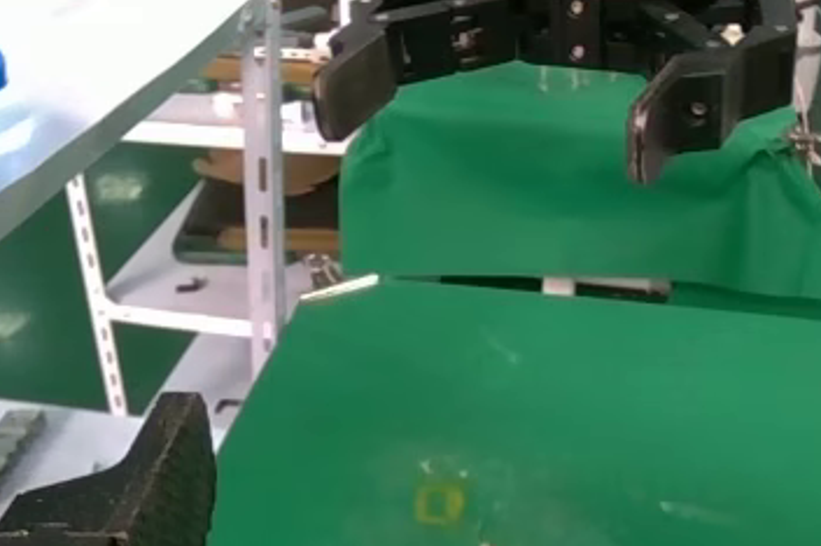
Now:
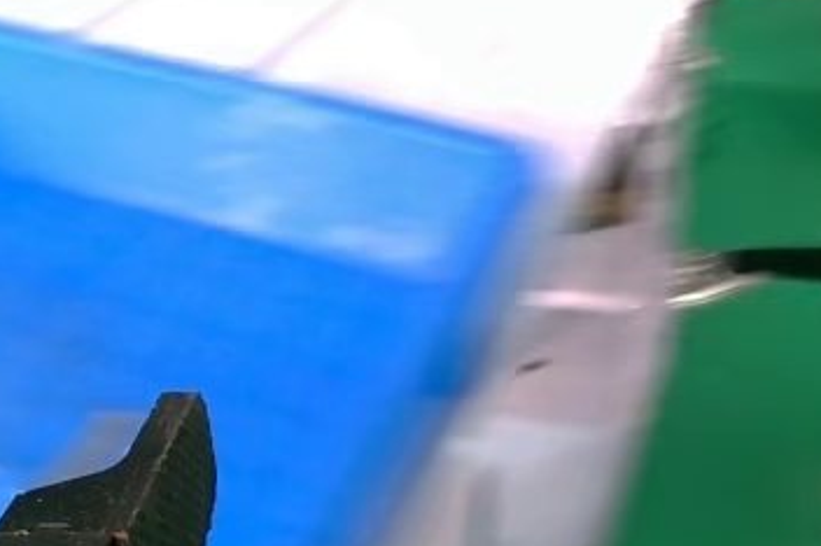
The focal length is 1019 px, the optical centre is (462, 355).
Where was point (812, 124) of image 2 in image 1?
[474, 156]
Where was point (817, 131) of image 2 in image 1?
[479, 163]
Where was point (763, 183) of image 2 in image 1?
[432, 210]
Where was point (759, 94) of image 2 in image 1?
[424, 125]
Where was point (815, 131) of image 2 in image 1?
[477, 163]
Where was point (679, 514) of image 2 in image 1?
[266, 488]
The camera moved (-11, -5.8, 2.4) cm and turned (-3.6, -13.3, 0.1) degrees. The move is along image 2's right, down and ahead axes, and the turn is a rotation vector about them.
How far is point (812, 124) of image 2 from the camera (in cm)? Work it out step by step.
Same point in image 1: (474, 156)
Lens distortion: small
Corrected for the turn = (474, 156) rotated by (3.6, 13.3, -0.1) degrees = (717, 81)
Parallax in x = 717 - 812 = -95 px
Pixels from centre = 717 - 462 = 255 px
Depth = (focal length * move right - pixels from centre * move ahead) / parallax = (1019 * (-11) - 255 * 2.4) / (-95) = (-11209 - 612) / (-95) = -11821 / (-95) = 124.4 cm
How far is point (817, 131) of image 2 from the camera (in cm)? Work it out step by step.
Same point in image 1: (479, 163)
Lens distortion: small
Corrected for the turn = (479, 163) rotated by (3.6, 13.3, -0.1) degrees = (723, 88)
Parallax in x = 723 - 817 = -94 px
Pixels from centre = 723 - 462 = 261 px
Depth = (focal length * move right - pixels from centre * move ahead) / parallax = (1019 * (-11) - 261 * 2.4) / (-94) = (-11209 - 626.4) / (-94) = -11835.4 / (-94) = 125.9 cm
